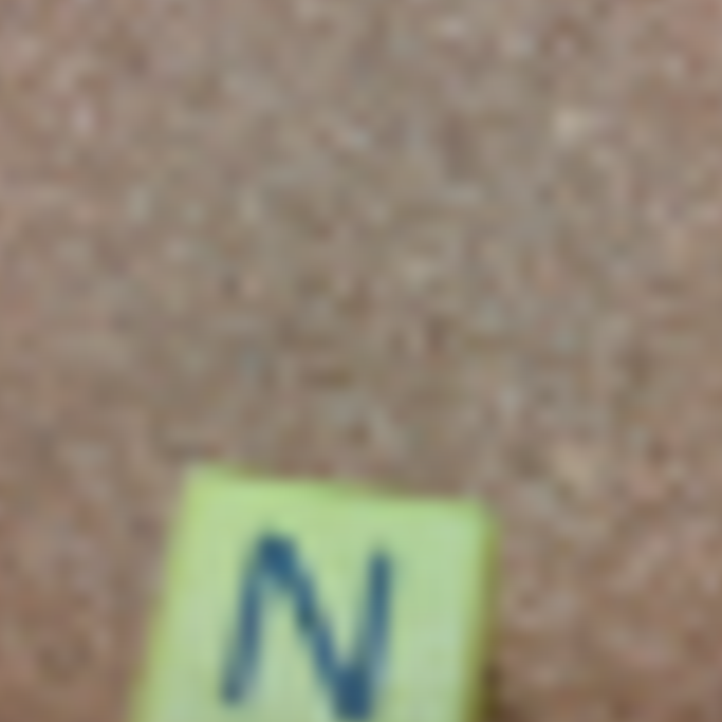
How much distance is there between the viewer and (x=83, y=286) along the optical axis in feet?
0.90

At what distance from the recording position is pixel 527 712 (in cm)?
24.0

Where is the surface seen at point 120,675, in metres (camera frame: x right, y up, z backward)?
(-0.030, -0.039, -0.243)

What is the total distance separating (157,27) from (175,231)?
3.9cm

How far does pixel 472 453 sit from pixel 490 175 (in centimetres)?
4.6

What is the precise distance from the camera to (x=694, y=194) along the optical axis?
0.920 ft

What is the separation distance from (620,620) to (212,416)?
0.06 meters

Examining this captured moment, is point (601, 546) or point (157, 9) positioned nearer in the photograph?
point (601, 546)

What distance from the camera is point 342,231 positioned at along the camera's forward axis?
10.96 inches

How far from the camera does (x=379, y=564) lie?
0.21 metres

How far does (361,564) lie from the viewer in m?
0.21

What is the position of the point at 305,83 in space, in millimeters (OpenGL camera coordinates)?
(-8, 42, -293)

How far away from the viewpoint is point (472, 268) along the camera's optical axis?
27.5cm

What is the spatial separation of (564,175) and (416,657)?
10.0 centimetres

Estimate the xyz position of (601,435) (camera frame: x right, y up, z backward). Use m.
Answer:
(0.032, -0.010, -0.260)

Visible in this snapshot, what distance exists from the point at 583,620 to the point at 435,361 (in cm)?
4.2

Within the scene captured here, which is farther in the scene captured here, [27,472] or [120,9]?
[120,9]

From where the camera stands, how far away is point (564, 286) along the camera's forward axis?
0.27 metres

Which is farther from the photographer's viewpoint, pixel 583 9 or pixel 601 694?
pixel 583 9

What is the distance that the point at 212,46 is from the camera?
29.7 centimetres

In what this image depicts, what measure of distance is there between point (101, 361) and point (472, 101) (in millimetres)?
69
